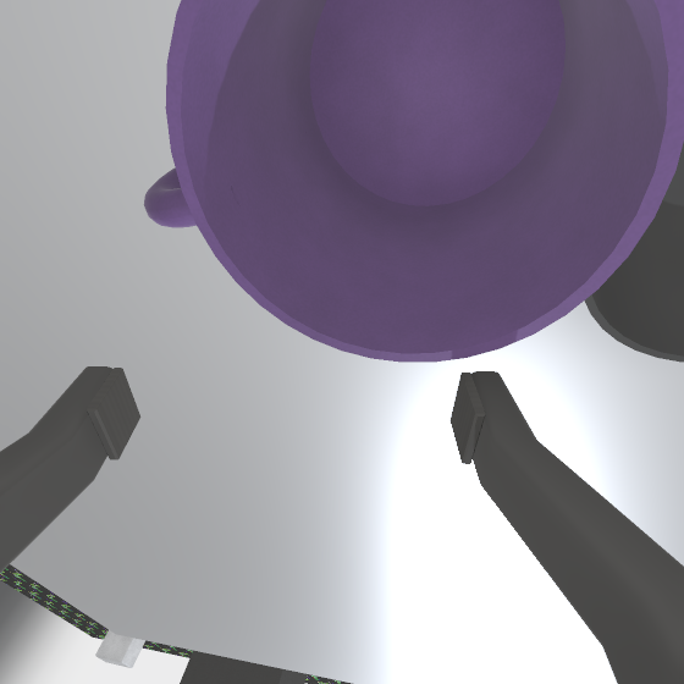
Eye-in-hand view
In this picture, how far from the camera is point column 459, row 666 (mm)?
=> Approximately 549 millimetres.
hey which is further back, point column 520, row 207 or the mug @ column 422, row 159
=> The mug @ column 422, row 159 is the more distant one.
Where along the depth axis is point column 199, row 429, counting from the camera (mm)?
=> 328 millimetres, roughly.
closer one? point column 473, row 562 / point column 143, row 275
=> That would be point column 143, row 275.
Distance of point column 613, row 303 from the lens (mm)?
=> It's about 171 millimetres away.
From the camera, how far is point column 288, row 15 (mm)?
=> Somewhere near 114 millimetres.
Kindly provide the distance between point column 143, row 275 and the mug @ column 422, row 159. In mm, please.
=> Somewhere around 163 millimetres.
